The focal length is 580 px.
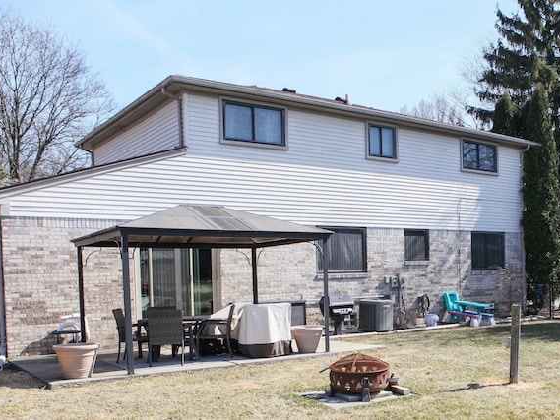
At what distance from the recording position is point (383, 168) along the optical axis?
52.2ft

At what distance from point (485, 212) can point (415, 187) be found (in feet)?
10.7

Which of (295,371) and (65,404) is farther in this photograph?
(295,371)

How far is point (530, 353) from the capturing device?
10218mm

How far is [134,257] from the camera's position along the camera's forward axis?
12105mm

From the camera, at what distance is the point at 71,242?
10.6 meters

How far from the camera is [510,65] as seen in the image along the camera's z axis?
924 inches

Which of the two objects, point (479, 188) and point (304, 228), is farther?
point (479, 188)

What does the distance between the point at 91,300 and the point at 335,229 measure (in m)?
6.28

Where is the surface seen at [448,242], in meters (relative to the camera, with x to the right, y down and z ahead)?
(5.04, 0.97, 17.31)

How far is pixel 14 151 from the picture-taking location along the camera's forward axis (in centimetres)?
2662

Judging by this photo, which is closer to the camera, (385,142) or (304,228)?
(304,228)

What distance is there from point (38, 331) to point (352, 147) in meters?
8.72

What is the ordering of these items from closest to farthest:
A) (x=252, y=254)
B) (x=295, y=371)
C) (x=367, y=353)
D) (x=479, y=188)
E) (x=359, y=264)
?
(x=295, y=371) → (x=367, y=353) → (x=252, y=254) → (x=359, y=264) → (x=479, y=188)

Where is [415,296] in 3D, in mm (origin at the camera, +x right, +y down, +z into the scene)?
(3841, 2448, 16346)

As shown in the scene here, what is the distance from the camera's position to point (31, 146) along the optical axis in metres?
27.2

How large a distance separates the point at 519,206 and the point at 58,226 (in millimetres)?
14847

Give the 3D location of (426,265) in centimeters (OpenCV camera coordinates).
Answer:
(424, 159, 1670)

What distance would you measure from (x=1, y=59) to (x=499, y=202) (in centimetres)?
2199

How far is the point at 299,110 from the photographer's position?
14252 mm

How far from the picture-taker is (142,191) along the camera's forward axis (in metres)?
12.0

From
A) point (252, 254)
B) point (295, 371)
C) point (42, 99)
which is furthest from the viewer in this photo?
point (42, 99)

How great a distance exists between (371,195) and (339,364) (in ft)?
28.6
